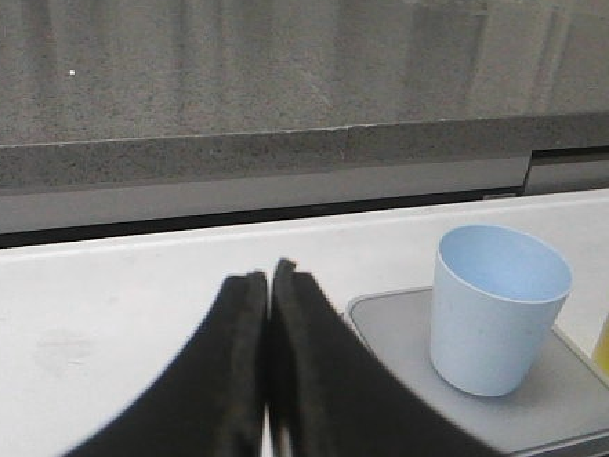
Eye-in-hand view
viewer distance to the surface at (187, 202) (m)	0.590
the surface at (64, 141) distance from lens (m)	0.515
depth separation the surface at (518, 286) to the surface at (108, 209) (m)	0.148
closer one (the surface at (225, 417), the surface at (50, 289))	surface at (225, 417)
